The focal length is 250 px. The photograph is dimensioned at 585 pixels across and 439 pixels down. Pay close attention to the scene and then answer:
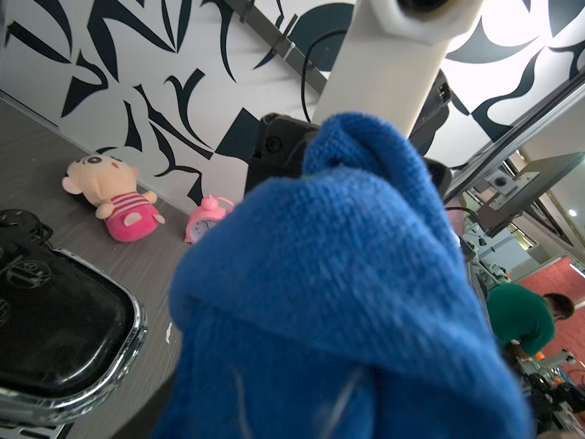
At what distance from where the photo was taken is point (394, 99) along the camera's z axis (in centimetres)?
9.9

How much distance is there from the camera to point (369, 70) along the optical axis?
9.6 cm

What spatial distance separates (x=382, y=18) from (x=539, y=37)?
0.730 m

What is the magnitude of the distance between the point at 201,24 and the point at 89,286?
1.690 ft

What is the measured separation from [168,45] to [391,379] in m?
0.659

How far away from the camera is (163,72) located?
1.756 ft

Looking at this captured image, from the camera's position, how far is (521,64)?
545 millimetres

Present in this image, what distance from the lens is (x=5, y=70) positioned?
0.529m

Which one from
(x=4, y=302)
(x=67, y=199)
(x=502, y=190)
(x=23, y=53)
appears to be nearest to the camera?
(x=4, y=302)

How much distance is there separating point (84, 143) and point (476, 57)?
95.8cm

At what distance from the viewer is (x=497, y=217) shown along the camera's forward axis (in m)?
0.596

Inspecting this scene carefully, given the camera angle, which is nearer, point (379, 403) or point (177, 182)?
point (379, 403)

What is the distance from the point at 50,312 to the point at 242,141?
509 millimetres

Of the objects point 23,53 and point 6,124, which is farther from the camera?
point 23,53

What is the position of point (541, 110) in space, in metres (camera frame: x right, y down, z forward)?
(0.608, -0.250, 0.592)

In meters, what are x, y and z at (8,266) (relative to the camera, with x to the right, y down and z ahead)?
(-0.201, 0.031, 0.173)

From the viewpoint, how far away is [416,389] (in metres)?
0.041

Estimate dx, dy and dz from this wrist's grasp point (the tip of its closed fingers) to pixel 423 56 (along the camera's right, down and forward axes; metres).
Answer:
(0.048, -0.103, -0.009)

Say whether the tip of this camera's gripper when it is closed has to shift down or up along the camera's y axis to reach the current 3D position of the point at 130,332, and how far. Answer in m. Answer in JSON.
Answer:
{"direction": "down", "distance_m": 0.039}

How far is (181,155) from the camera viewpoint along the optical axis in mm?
635

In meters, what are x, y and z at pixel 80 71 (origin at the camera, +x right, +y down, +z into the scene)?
(-0.472, -0.309, 0.533)

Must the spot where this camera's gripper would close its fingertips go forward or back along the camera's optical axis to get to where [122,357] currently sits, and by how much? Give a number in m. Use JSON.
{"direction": "forward", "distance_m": 0.093}

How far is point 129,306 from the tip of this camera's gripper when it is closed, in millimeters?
183

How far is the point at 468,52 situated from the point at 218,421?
73.8cm

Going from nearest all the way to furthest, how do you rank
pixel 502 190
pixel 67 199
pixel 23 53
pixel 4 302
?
pixel 4 302
pixel 67 199
pixel 23 53
pixel 502 190

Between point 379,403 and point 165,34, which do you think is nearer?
point 379,403

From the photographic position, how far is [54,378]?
0.158m
